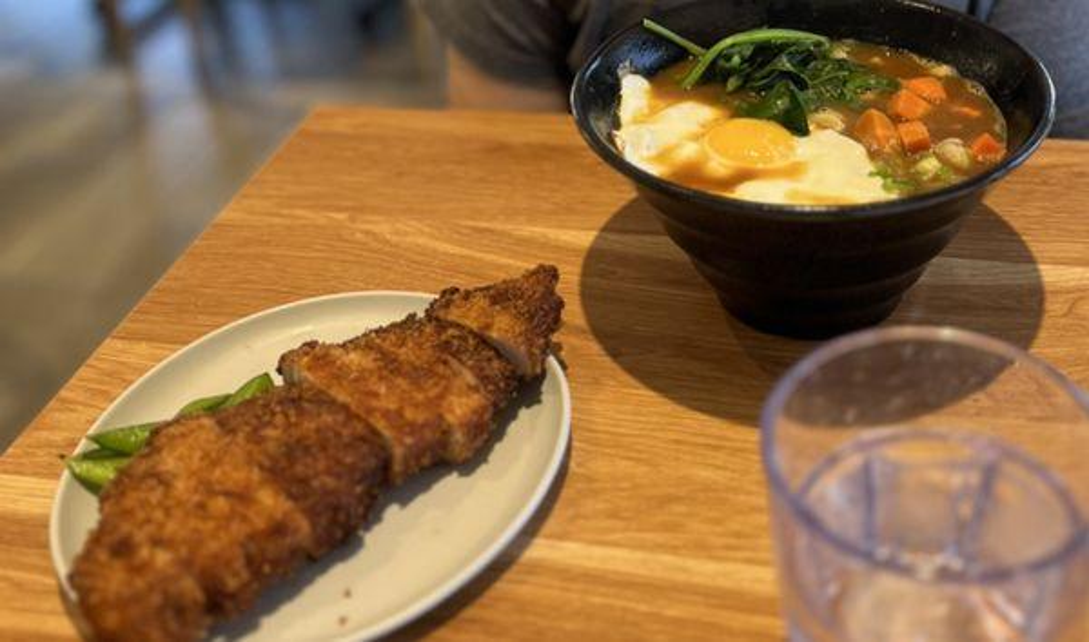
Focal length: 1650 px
### How long is the curry udon soup in m? Format: JSON
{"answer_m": 0.152}

### Tell me how long the fried egg is, end to end. Report lengths in m. Format: JSON
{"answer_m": 0.107}

### Any idea how far the curry udon soup seen at x=806, y=122 is from the green leafy vegetable seen at x=781, y=73 in m? Format: JSON
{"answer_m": 0.033}

### Along the viewing direction, how far away is the fried egg in m? Format: JSON
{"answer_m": 0.634}

### depth from camera for the green leafy vegetable seen at x=781, y=73
Report lengths in m. Format: JSON
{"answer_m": 0.670}

